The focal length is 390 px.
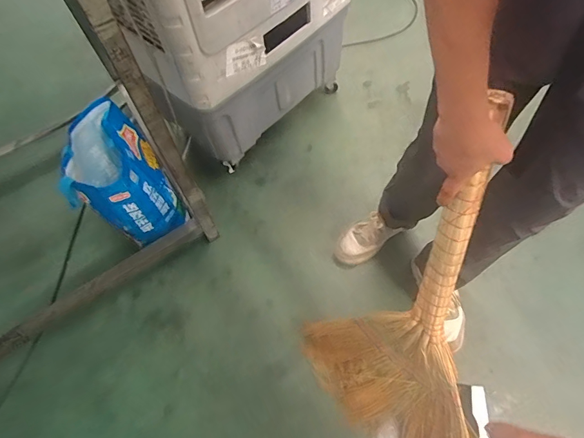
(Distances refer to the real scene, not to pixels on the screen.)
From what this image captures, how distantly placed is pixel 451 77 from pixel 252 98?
70.2 centimetres

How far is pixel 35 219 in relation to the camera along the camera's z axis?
116.8cm

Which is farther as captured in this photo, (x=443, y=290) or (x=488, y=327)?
(x=488, y=327)

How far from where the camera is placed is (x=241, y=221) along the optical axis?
1.139 meters

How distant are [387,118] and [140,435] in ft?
3.809

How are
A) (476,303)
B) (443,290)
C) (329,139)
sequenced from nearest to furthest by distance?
(443,290)
(476,303)
(329,139)

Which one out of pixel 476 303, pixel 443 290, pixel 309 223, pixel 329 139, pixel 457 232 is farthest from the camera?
pixel 329 139

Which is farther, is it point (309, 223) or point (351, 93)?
point (351, 93)

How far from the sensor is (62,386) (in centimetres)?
92.2

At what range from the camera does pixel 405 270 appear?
40.63 inches

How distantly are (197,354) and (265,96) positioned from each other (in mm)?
701

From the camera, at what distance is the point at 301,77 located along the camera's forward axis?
1.152 meters

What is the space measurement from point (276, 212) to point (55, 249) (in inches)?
25.79

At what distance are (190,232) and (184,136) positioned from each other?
0.388 meters

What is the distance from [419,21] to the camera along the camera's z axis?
1.550 m

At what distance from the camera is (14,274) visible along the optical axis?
1104 mm

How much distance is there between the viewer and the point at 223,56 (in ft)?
2.827

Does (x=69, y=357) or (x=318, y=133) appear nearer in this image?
(x=69, y=357)

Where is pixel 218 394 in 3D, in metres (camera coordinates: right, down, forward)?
(-0.179, 0.430, 0.949)

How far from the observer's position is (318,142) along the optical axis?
1264mm

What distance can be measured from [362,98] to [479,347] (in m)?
0.882

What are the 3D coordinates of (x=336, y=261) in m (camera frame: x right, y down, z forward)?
(0.122, 0.119, 1.075)

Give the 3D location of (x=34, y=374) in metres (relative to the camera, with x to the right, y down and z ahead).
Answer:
(-0.630, 0.381, 0.949)
